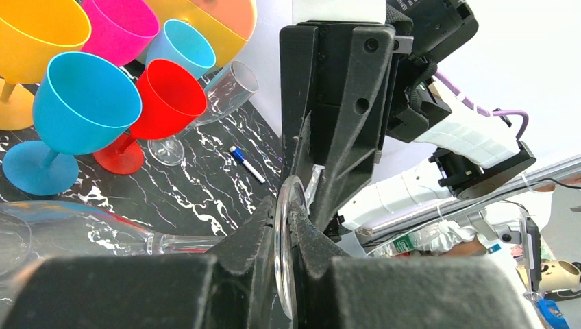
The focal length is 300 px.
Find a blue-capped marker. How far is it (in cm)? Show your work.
Pixel: (235, 151)
Opposite edges: (231, 147), (264, 181)
Apparent size = sqrt((264 - 231)^2 + (181 - 147)^2) = 47 px
True size: about 10.9 cm
Depth = focal length * true size / apparent size = 300 * 10.9 / 47 = 69.6 cm
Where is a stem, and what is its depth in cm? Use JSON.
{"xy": [45, 164], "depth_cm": 35.5}
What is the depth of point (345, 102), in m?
0.167
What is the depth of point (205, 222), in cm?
51.0
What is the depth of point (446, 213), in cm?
80.2
